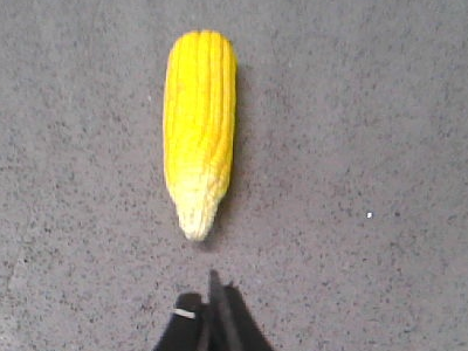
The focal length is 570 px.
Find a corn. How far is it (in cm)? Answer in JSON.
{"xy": [200, 76], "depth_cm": 39.8}
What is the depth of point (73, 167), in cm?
40.5
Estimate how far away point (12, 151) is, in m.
0.418
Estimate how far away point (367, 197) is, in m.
0.381
